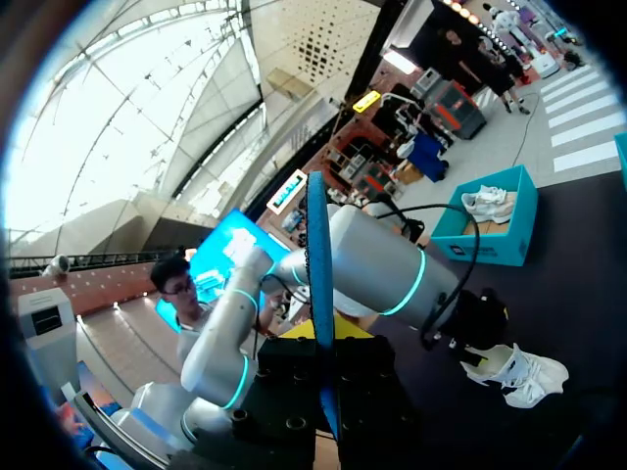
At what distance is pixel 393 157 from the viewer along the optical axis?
6.11 meters

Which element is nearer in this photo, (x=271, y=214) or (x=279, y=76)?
(x=279, y=76)

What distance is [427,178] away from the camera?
3857mm

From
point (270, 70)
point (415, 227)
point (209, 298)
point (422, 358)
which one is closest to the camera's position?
point (422, 358)

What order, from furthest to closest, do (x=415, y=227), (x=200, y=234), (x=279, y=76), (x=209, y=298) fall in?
1. (x=200, y=234)
2. (x=279, y=76)
3. (x=415, y=227)
4. (x=209, y=298)

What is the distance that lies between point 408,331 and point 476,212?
1.731 ft

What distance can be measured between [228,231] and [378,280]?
1426 mm

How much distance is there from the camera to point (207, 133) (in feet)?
13.23

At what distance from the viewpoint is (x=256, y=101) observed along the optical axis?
15.242 ft

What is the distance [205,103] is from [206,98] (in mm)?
124

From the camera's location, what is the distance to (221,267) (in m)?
1.33

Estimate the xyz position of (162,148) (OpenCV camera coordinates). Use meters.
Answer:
(-3.558, -1.994, 3.044)

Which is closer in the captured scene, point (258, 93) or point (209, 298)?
point (209, 298)

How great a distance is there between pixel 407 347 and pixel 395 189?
475.0cm

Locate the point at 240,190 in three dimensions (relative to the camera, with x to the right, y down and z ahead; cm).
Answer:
(-272.1, -158.1, 595.0)

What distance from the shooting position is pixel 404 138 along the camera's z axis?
18.347 ft

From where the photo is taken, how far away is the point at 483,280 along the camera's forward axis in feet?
1.67

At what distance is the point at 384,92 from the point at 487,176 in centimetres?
629.8

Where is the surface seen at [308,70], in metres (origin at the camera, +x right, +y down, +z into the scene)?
(-0.550, -4.879, 4.428)

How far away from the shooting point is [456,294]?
21.6 centimetres

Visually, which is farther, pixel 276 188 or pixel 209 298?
pixel 276 188

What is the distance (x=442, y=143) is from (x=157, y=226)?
7.41 meters

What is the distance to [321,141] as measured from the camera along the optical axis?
6702mm
